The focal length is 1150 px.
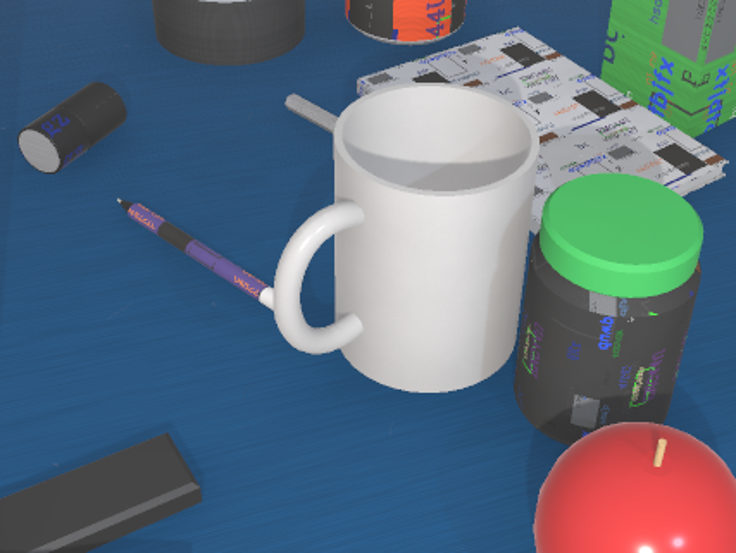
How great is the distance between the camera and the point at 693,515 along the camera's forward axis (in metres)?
0.346

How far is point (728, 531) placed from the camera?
0.349 metres

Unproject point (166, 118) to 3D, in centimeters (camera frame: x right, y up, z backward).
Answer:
(-10.6, 8.4, -62.2)

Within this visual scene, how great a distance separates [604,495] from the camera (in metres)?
0.353

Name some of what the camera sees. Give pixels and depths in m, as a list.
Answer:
- battery (71, 128): 0.573 m
- mug (421, 247): 0.421 m

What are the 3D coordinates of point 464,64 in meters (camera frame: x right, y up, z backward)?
(0.055, 0.122, -0.653)

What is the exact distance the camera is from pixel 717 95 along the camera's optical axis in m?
0.607

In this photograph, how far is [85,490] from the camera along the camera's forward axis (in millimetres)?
418

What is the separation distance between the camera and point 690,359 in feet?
1.589

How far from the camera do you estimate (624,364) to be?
407 mm

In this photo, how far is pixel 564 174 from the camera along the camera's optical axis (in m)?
0.571
